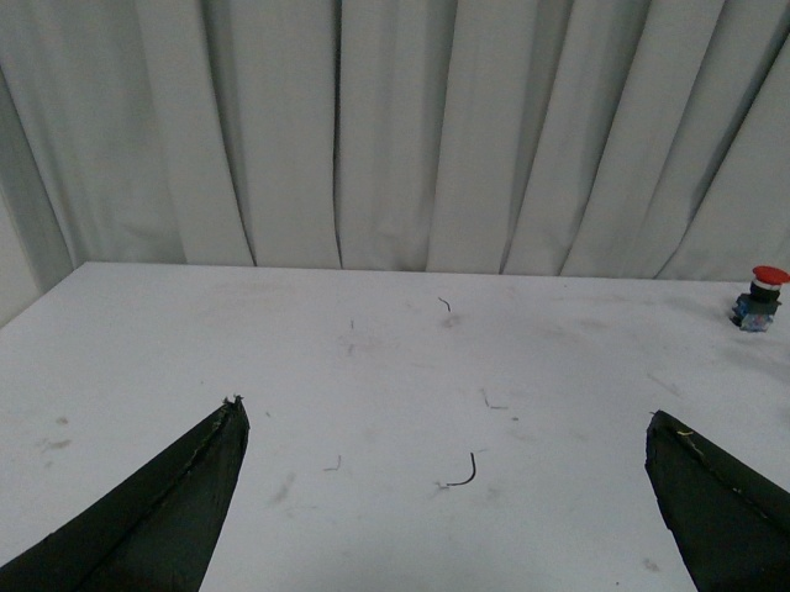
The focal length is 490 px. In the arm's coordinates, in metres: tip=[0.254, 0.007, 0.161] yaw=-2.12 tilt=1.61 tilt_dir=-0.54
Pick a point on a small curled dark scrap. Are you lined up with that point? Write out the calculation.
Small curled dark scrap: at (474, 470)
Going straight down, the gripper lands: below the image
Gap right in the image ≈ 0.067 m
Gap up in the image ≈ 0.219 m
Image right, in the arm's axes = (cos(yaw), sin(yaw)) = (cos(-2.12), sin(-2.12)) = (-0.522, -0.853)
Image up, in the arm's axes = (-sin(yaw), cos(yaw)) = (0.853, -0.522)
Move = gap right × image right + gap up × image up = 0.067 × (-0.522, -0.853) + 0.219 × (0.853, -0.522) = (0.152, -0.171) m
Goal = tip + move = (0.254, 0.007) + (0.152, -0.171) = (0.406, -0.164) m
Distance to move = √(0.152² + (-0.171)²) = 0.229 m
Lined up (within 0.02 m)? 0.229 ≥ 0.02, so no
